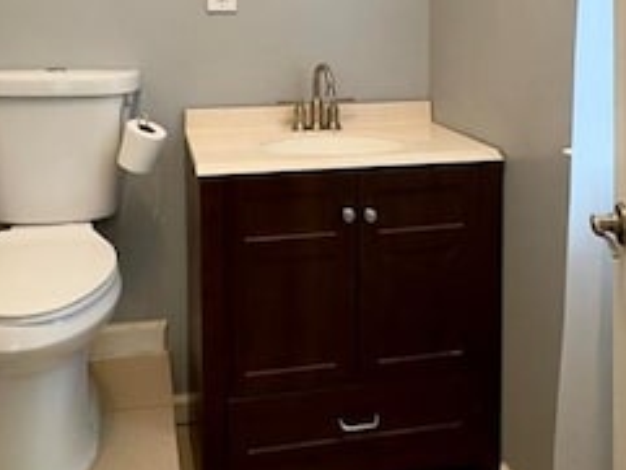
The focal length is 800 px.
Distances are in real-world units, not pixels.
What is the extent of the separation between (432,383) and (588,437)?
0.49 metres

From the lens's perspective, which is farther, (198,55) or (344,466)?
(198,55)

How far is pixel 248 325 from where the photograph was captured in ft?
5.71

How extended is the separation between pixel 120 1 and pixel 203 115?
1.26 feet

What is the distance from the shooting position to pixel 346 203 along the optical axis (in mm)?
1741

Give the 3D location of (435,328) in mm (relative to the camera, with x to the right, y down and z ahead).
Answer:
(273, 207, 1850)

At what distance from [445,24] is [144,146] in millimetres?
892

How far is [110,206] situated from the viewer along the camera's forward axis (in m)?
2.09

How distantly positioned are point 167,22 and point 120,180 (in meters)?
0.46

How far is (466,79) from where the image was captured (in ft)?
6.68

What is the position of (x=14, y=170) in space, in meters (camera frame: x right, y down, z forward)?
(-0.76, -0.17, 1.99)

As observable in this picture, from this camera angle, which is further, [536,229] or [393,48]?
[393,48]

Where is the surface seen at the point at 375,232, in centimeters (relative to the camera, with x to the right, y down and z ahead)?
(13, -1, 177)

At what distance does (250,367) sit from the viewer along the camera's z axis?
1.76 metres

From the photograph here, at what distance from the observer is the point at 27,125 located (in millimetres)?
1976

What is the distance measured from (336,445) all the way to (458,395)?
0.30 meters

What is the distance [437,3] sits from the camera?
2241 mm

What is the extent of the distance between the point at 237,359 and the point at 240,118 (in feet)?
2.55

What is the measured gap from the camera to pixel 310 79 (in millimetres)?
2276

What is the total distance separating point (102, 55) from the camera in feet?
7.08

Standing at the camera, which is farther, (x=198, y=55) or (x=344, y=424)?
(x=198, y=55)
